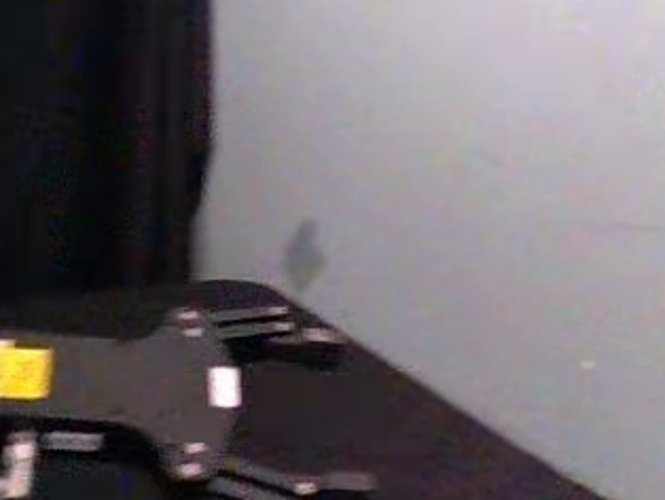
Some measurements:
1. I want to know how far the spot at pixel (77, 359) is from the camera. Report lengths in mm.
around 308mm
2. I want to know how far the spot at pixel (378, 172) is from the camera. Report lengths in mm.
around 687mm
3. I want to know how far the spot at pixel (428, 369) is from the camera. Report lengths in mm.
around 651mm
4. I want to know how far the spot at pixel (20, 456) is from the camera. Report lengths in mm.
around 277mm
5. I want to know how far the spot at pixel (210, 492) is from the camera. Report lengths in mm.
around 284mm
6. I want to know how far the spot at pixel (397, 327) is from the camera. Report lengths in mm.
around 679mm
